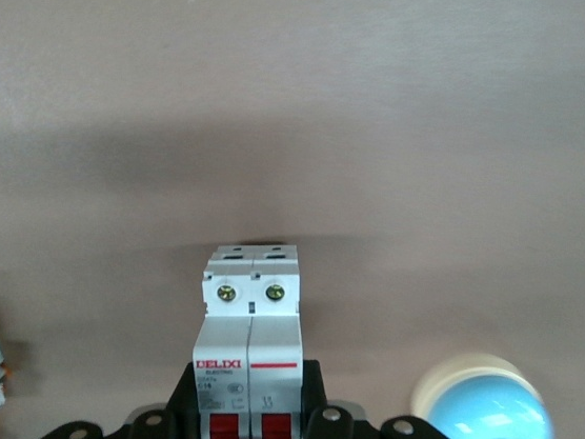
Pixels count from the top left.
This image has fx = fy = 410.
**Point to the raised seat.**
No raised seat in view, so I can't say.

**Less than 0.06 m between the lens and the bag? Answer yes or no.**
I can't see the bag here.

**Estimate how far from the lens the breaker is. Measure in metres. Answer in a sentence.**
It's 0.13 m away.

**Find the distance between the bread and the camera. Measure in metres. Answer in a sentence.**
I can't find the bread in this picture.

